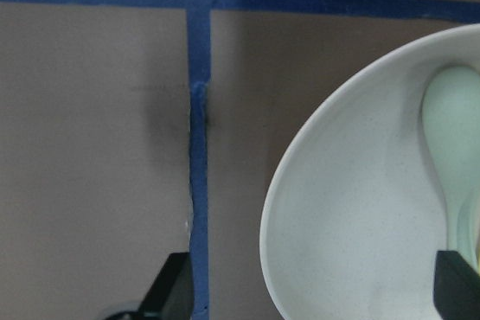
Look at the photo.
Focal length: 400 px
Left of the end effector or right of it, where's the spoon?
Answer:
Right
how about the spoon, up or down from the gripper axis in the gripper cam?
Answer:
Up
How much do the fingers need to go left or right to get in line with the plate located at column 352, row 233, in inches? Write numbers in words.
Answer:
One inch right
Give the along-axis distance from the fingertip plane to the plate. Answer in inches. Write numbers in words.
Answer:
Three inches
